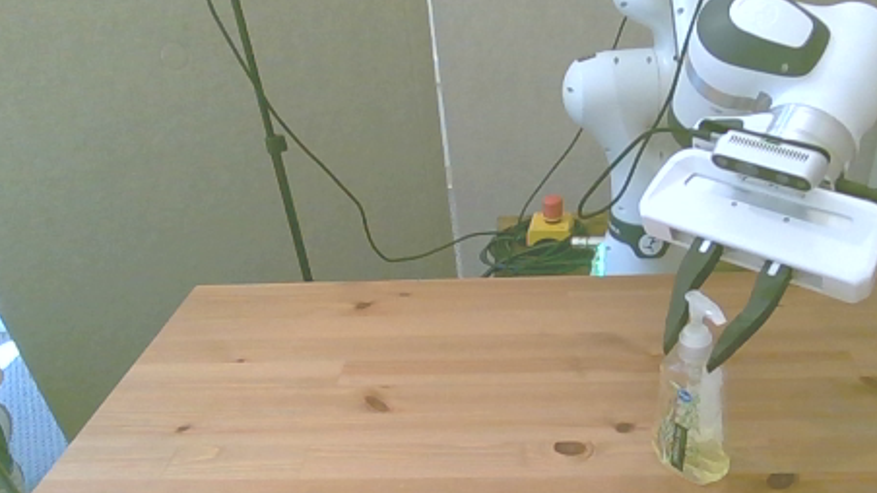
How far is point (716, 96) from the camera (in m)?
0.664
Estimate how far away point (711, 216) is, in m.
0.626
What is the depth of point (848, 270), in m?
0.567
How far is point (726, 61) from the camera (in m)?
0.629
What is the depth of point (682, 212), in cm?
63.6
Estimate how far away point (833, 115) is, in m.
0.608
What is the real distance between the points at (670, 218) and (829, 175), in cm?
12.8
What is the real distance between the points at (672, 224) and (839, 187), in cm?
13.5
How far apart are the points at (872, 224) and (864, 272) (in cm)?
4.3
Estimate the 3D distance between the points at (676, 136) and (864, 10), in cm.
19.3
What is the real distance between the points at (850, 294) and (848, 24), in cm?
23.5
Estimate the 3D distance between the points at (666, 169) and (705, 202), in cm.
4.8
